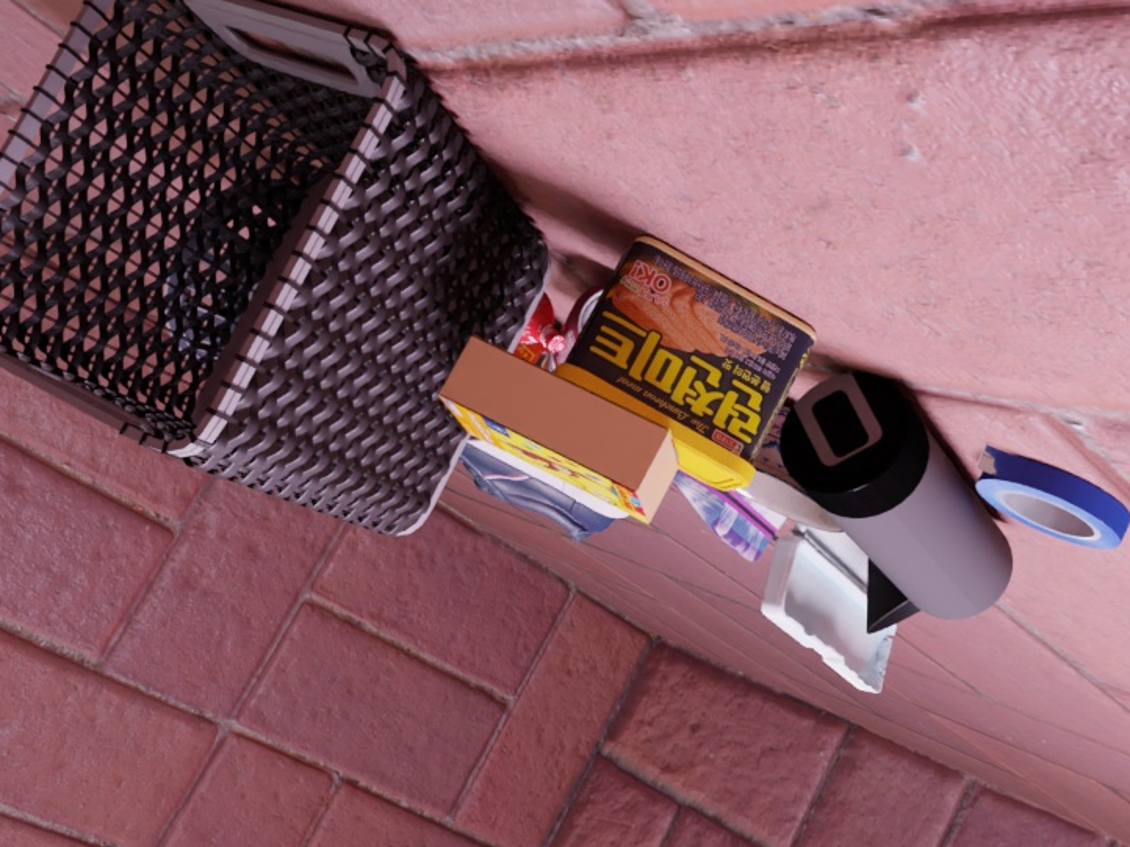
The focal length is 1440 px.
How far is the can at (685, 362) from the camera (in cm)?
86.0
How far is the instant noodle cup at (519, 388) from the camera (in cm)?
117.4
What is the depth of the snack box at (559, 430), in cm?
83.7
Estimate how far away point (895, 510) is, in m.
0.903
